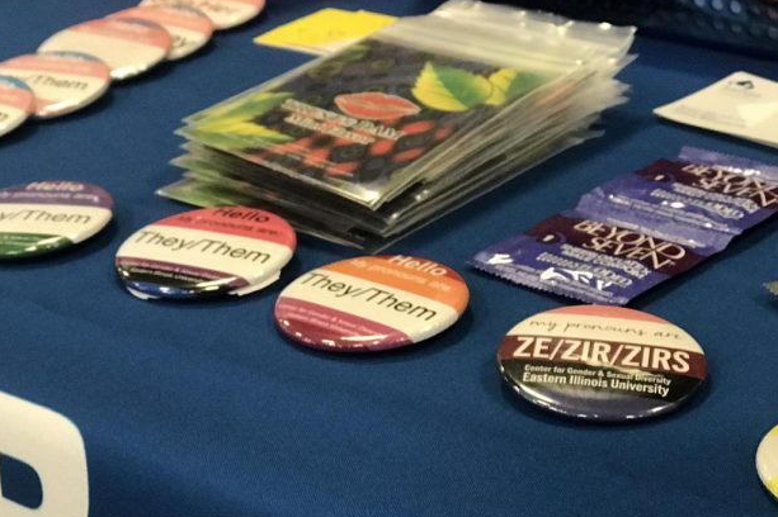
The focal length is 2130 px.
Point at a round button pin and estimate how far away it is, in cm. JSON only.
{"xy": [600, 364], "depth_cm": 56.8}
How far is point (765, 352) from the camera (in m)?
0.587
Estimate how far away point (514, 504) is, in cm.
53.4
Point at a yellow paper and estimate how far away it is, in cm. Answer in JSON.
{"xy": [325, 31], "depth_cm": 83.8}
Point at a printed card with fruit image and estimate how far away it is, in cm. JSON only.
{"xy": [363, 117], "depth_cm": 68.7}
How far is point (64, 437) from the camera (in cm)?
57.6
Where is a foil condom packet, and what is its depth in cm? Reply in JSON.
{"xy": [646, 227], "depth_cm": 64.7}
